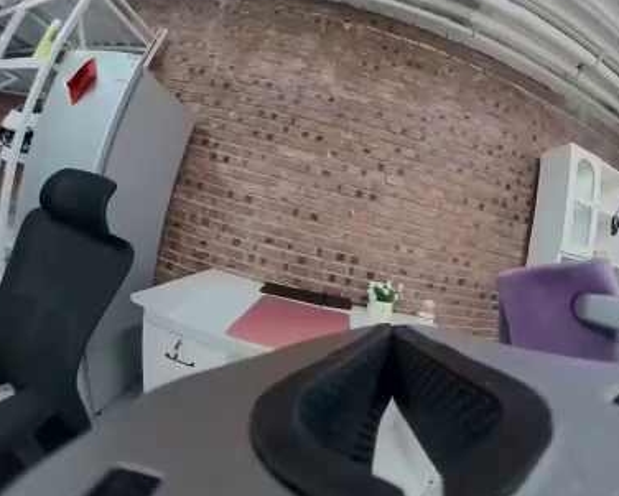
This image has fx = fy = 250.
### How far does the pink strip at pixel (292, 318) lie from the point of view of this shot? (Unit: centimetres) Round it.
98 centimetres.

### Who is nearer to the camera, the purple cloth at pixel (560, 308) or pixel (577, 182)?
The purple cloth at pixel (560, 308), I think.

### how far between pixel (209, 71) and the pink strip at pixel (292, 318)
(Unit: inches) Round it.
I get 56 inches.

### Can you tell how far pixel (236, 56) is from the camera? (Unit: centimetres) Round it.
Depth: 126 centimetres.

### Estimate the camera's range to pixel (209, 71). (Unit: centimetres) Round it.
Depth: 129 centimetres.

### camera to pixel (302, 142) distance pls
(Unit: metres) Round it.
Estimated at 1.27 metres.

